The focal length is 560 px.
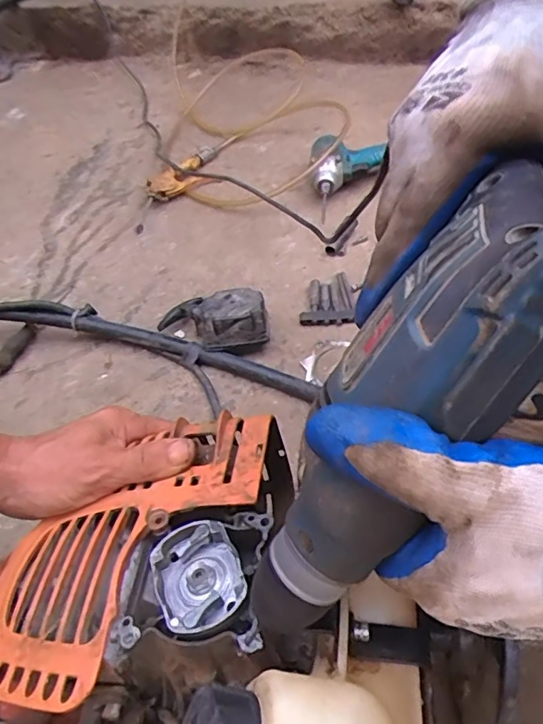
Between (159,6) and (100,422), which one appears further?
(159,6)

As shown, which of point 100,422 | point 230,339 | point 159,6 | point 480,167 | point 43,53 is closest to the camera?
point 480,167

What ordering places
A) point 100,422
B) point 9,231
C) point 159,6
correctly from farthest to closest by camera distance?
point 159,6
point 9,231
point 100,422

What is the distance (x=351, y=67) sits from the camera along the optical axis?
3.904 ft

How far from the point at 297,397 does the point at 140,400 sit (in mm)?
195

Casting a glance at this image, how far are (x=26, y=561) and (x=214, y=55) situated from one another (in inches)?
51.38

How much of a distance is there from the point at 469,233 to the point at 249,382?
49.4cm

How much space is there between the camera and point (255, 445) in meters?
0.368

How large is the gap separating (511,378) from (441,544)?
0.219 feet

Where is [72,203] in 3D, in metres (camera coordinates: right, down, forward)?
(-0.360, -0.286, 1.008)

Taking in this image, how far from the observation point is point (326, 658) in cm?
28.2

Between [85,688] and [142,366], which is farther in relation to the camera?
[142,366]

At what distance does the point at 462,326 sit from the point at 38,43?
1745 millimetres

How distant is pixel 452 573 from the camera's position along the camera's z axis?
20.1 centimetres

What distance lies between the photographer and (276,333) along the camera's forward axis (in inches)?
28.80

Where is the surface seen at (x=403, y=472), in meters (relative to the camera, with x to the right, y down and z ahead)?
(0.045, 0.037, 0.189)

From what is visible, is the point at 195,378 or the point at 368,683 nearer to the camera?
the point at 368,683

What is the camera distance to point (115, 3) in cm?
139.4

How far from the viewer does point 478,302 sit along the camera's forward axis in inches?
7.42

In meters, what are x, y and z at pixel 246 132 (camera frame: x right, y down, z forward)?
(-0.048, -0.448, 1.090)

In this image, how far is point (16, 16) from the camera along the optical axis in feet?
5.146

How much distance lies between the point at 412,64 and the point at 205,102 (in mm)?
449

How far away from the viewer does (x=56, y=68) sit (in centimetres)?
146.9
